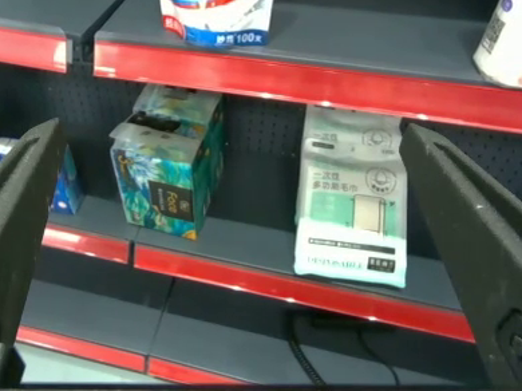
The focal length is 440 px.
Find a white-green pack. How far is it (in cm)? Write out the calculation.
Pixel: (351, 205)
Opposite edges: (299, 193), (406, 200)
Size in the image = √((406 − 299)² + (200 − 193)²) = 107 px
True size ≈ 16.8 cm
Distance from the camera = focal length × true size / size in the image = 440 × 16.8 / 107 = 69.1 cm
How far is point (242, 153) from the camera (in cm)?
87.4
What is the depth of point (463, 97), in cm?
42.5
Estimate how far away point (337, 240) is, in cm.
68.3
